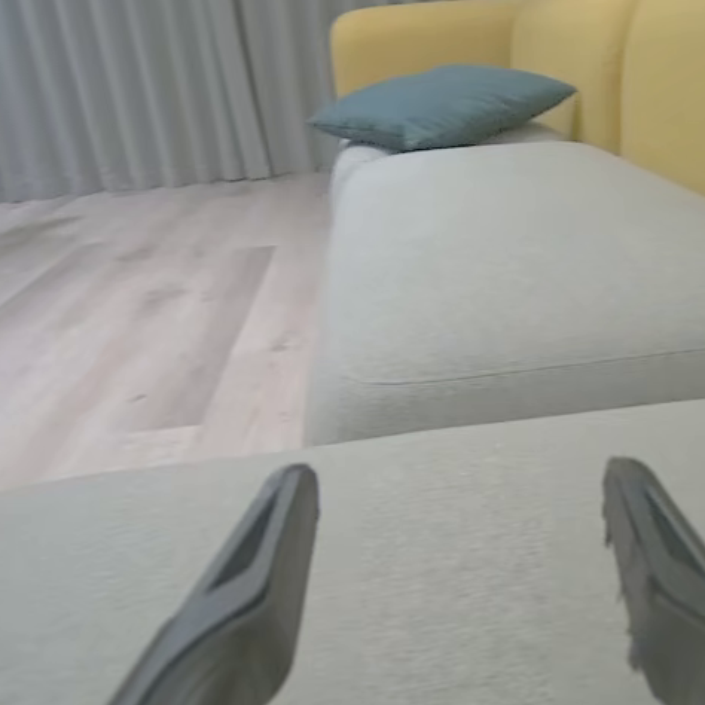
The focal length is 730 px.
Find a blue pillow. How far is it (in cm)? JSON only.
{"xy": [443, 98], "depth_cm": 162.1}
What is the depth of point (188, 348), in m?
1.601
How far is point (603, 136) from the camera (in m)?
1.631
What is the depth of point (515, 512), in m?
0.346
